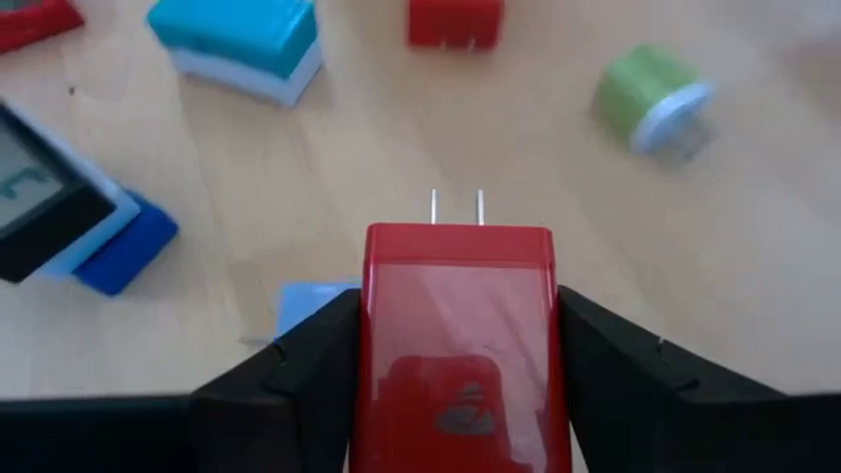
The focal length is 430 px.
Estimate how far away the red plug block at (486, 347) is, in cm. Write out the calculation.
Physical size ≈ 4.0 cm
Edges: (360, 347), (559, 347)
Apparent size = 559 − 360 = 199 px
Depth = focal length × physical size / apparent size = 430 × 4.0 / 199 = 8.6 cm
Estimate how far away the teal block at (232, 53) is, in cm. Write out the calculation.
Physical size ≈ 6.5 cm
Edges: (168, 53), (319, 53)
Apparent size = 319 − 168 = 151 px
Depth = focal length × physical size / apparent size = 430 × 6.5 / 151 = 18.5 cm
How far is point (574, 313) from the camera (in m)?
0.087
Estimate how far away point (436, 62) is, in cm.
21.1
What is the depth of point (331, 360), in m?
0.074
